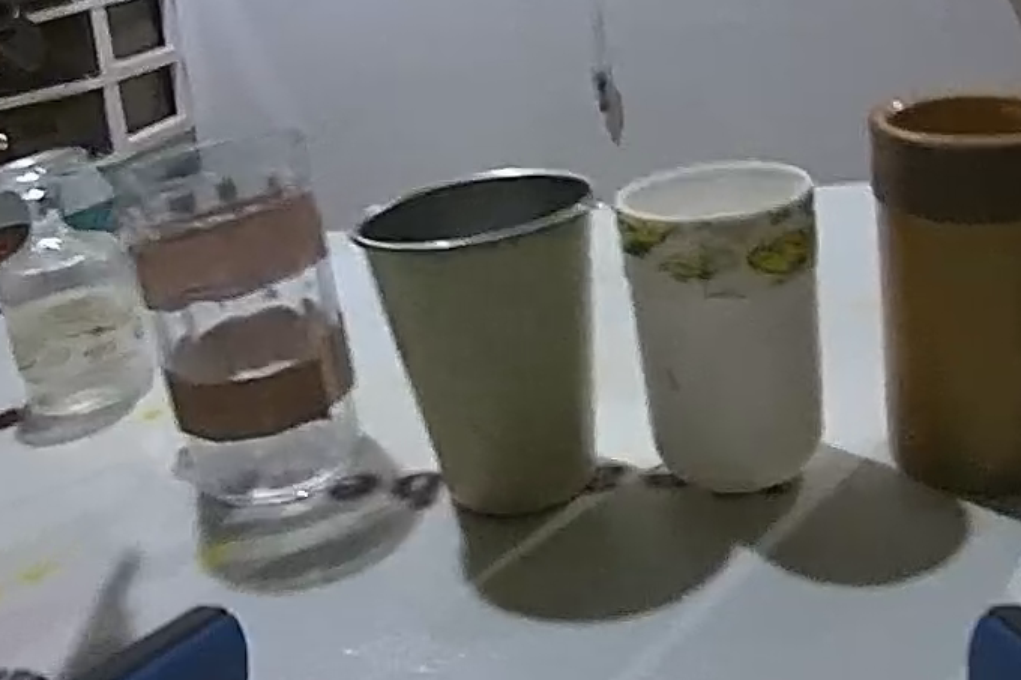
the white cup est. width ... 0.056 m
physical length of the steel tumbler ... 0.119 m
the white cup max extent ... 0.109 m
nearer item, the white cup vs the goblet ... The white cup
